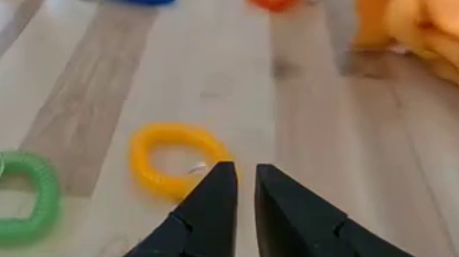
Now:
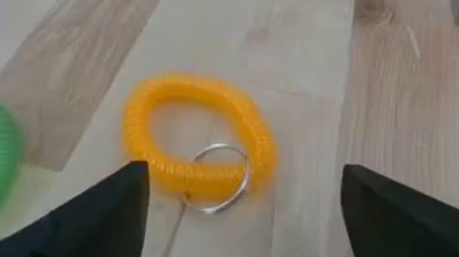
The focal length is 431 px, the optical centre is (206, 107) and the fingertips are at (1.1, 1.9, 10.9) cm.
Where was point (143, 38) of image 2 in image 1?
[128, 103]
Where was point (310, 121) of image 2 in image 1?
[255, 146]
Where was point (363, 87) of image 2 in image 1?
[286, 121]
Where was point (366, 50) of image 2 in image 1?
[283, 97]
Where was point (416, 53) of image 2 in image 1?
[316, 96]
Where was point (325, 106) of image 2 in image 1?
[264, 135]
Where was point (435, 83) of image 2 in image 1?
[332, 114]
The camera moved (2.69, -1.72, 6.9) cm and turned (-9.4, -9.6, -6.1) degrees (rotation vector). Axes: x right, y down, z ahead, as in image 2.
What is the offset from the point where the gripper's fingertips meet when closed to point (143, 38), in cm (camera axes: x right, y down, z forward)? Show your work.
In image 1: (128, 103)
Lens distortion: small
With the camera's turn undone = (128, 103) rotated by (9.4, 9.6, 6.1) degrees = (205, 28)
Parallax in x = 205 - 143 = 62 px
Pixels from centre = 205 - 206 = -1 px
Depth = (focal length * move right - pixels from centre * move ahead) / parallax = (431 * 2.69 - (-1) * 6.9) / 62 = (1159.39 - (-6.9)) / 62 = 1166.29 / 62 = 18.8 cm
Right of the camera = (x - centre x) * depth / focal length = (143 - 206) * 18.8 / 431 = -2.7 cm
Down from the camera = (y - centre y) * depth / focal length = (38 - 107) * 18.8 / 431 = -3.0 cm
From the fingertips = (right, down, depth) - fingertips = (-2.7, -3.0, 18.8) - (1.1, 1.9, 10.9) = (-3.8, -4.9, 7.9) cm
Would the fingertips close on that exact spot? no
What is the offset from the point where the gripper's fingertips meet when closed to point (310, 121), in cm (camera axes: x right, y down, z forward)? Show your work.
In image 1: (255, 146)
Lens distortion: small
With the camera's turn undone = (255, 146) rotated by (9.4, 9.6, 6.1) degrees = (329, 84)
Parallax in y = 84 - 121 = -37 px
Pixels from centre = 84 - 107 = -23 px
Depth = (focal length * move down - pixels from centre * move ahead) / parallax = (431 * (-1.72) - (-23) * 6.9) / (-37) = (-741.32 - (-158.7)) / (-37) = -582.62 / (-37) = 15.7 cm
Right of the camera = (x - centre x) * depth / focal length = (310 - 206) * 15.7 / 431 = 3.8 cm
Down from the camera = (y - centre y) * depth / focal length = (121 - 107) * 15.7 / 431 = 0.5 cm
From the fingertips = (right, down, depth) - fingertips = (3.8, 0.5, 15.7) - (1.1, 1.9, 10.9) = (2.7, -1.4, 4.8) cm
Would the fingertips close on that exact spot? no
